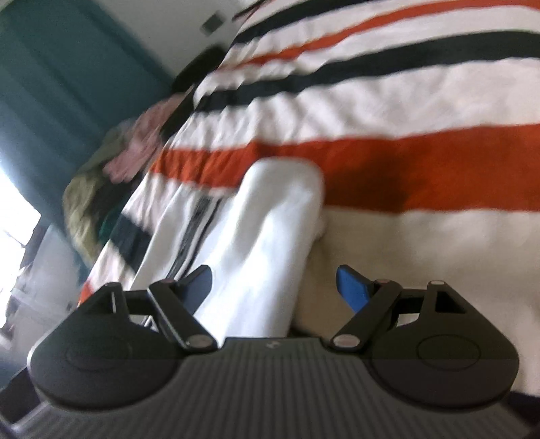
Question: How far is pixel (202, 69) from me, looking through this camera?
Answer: 143.3 cm

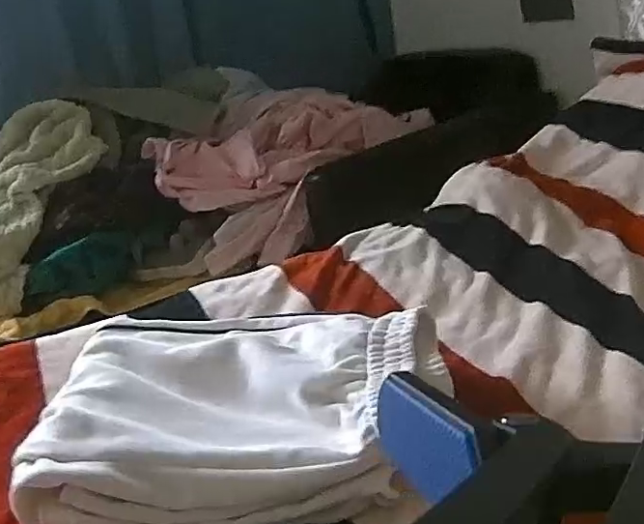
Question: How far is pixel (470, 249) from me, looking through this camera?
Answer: 87.8 cm

